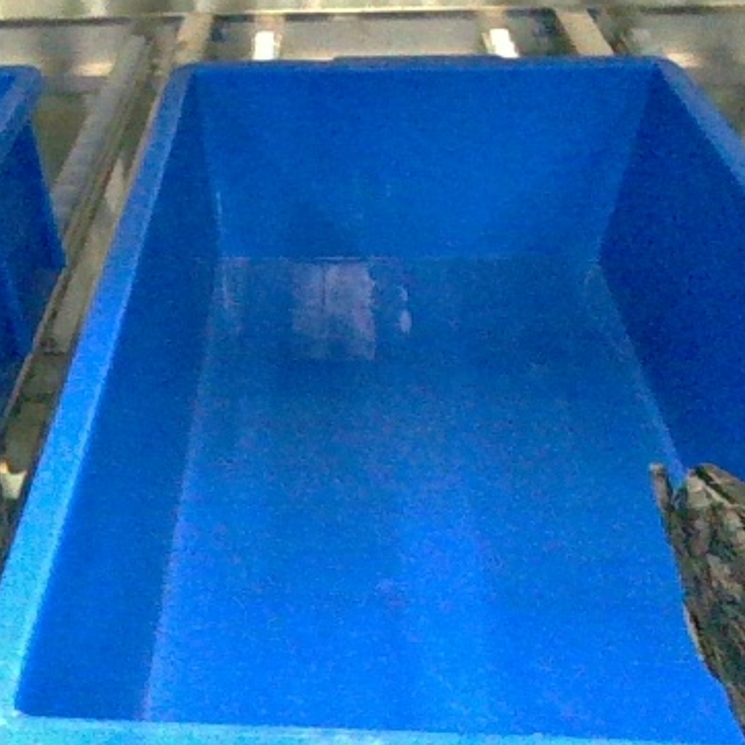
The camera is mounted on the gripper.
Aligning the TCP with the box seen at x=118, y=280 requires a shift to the left.
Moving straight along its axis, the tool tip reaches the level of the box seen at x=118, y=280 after 12 inches.
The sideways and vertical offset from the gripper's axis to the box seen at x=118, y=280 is 3 inches left and 5 inches down.
